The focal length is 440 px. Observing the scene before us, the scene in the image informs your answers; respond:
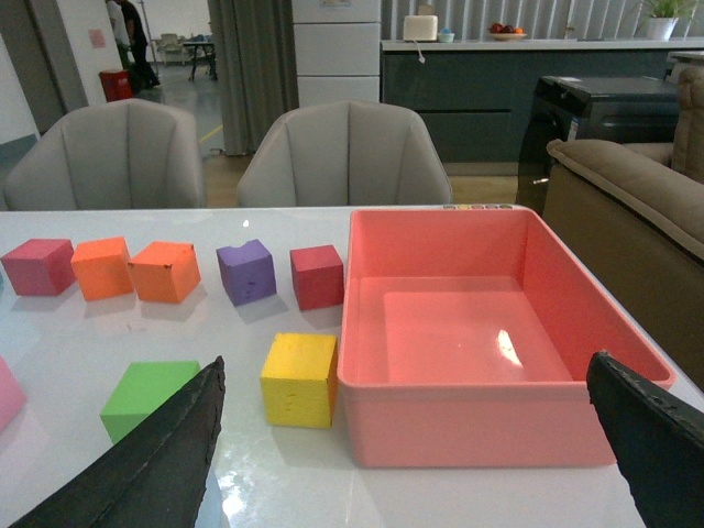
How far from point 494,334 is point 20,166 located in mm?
1106

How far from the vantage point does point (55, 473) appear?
0.372 meters

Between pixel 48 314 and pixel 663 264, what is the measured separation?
1.276m

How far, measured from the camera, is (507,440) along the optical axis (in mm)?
343

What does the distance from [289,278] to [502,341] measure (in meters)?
0.305

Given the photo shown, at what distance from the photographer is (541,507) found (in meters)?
0.340

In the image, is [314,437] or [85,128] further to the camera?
[85,128]

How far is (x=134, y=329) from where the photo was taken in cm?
54.3

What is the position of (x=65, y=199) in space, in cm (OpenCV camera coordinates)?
(-69.9, -17.0, 105.5)

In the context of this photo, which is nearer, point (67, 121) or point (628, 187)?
point (67, 121)

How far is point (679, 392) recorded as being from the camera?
0.436 meters

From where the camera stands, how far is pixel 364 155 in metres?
1.045

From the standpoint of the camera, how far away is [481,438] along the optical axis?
0.342 metres

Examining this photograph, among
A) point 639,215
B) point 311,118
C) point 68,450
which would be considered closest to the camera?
point 68,450

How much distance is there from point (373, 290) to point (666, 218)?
897 mm

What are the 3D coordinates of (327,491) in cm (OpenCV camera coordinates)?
(-2.1, 18.1, 35.6)

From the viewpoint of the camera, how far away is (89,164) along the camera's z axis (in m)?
1.048

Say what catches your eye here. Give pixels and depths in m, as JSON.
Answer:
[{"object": "yellow cube", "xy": [299, 377], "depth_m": 0.376}, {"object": "pink bin", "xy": [473, 422], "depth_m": 0.331}]
